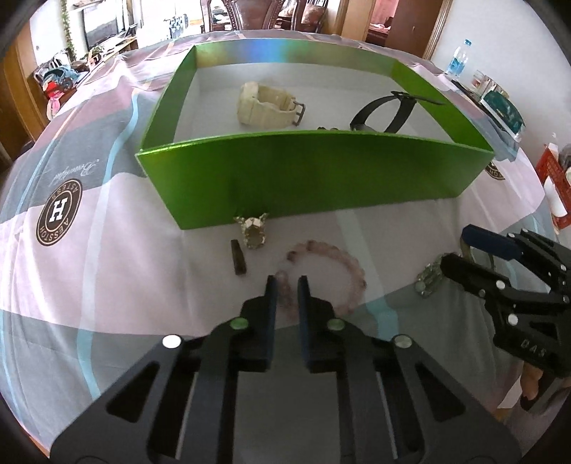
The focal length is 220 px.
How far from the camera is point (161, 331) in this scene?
0.106 meters

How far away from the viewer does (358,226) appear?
157 millimetres

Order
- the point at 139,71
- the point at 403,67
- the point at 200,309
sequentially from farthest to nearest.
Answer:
the point at 139,71
the point at 403,67
the point at 200,309

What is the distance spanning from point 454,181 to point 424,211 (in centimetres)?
4.4

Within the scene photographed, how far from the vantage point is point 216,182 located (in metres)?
0.108

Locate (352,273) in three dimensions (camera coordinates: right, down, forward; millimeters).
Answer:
(44, 31, 139)

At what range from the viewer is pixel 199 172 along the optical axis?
0.098 m

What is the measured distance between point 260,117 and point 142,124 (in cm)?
14.7

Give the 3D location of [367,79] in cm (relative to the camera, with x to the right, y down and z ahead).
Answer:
(11.8, -21.2, 24.9)

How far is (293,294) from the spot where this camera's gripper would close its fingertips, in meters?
0.009

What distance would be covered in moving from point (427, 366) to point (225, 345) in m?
0.069

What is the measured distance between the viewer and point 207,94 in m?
0.225

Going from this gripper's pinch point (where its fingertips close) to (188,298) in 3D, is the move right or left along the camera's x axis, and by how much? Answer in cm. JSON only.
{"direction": "left", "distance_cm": 5.9}

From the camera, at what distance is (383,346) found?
0.069 meters

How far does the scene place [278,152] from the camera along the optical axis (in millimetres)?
99

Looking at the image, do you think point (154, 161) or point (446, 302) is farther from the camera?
point (446, 302)

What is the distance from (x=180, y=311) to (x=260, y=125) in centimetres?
16.6

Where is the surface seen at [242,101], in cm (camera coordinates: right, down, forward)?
(-3.9, -11.2, 17.2)

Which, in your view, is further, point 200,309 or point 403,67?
point 403,67

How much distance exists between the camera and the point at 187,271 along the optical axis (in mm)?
127

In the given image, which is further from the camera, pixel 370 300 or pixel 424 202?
pixel 424 202

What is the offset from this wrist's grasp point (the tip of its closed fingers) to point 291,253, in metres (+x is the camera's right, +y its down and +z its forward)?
(0.004, -0.017, 0.011)

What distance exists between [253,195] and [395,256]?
11.1cm

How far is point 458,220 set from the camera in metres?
0.173

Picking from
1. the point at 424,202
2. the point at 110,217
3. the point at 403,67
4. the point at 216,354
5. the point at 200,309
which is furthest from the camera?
the point at 403,67

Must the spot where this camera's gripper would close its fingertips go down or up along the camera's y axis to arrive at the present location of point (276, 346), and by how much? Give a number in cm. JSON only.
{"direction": "down", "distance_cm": 3.4}

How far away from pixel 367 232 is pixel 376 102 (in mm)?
125
